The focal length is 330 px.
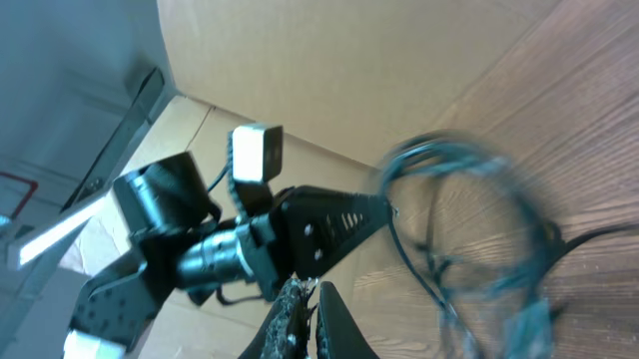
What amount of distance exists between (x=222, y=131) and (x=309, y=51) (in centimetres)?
51.2

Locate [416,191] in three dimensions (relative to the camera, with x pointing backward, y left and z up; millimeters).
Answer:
(-817, -252, -35)

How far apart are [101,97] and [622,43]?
13.213 ft

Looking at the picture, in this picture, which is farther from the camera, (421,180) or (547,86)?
(421,180)

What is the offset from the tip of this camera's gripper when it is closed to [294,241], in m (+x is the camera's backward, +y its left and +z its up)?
(-0.157, 0.017, -0.015)

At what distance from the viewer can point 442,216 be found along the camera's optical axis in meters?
0.658

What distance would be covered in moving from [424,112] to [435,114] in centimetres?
2.8

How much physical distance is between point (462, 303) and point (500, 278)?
0.286ft

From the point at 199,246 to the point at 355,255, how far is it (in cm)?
87.7

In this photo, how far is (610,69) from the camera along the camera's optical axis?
39.6cm

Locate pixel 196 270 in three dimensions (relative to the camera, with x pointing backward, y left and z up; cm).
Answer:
(-28.0, 10.4, -8.0)

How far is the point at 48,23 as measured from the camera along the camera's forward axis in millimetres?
2708

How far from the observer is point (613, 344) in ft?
0.980

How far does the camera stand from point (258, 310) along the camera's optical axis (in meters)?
0.948

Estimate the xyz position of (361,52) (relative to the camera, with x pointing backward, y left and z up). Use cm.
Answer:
(-73.7, -10.3, 28.7)

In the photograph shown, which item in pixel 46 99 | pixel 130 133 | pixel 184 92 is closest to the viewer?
pixel 184 92

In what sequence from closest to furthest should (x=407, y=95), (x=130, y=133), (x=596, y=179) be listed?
(x=596, y=179)
(x=407, y=95)
(x=130, y=133)

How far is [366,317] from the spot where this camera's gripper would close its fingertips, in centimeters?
83.3

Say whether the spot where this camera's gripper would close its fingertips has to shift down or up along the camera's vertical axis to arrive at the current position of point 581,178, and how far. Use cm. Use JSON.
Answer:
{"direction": "up", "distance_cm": 3.5}

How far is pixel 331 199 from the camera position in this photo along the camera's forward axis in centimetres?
25.0

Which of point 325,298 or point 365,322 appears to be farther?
point 365,322

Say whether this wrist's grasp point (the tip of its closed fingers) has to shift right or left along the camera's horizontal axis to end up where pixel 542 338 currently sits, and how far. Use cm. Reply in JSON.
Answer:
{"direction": "right", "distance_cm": 25.7}

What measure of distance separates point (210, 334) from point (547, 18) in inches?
41.64

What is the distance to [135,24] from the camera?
10.559 feet

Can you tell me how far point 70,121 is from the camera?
3.250m

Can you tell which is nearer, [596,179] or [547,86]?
[596,179]

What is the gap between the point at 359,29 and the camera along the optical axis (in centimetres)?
68.6
